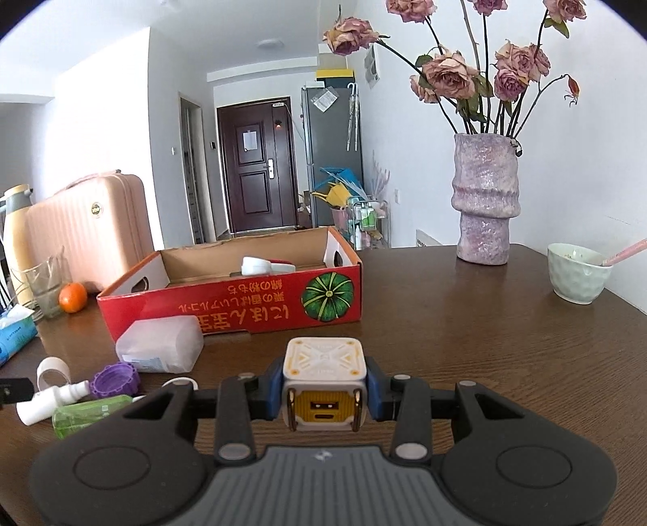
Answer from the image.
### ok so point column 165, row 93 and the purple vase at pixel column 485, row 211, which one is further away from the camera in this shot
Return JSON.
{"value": "point column 165, row 93"}

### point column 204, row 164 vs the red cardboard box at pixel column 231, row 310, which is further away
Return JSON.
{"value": "point column 204, row 164"}

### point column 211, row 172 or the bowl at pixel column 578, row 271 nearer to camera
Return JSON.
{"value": "bowl at pixel column 578, row 271"}

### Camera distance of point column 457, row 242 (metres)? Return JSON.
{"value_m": 1.06}

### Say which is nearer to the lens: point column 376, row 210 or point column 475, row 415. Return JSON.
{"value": "point column 475, row 415"}

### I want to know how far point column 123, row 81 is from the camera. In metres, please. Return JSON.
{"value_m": 1.85}

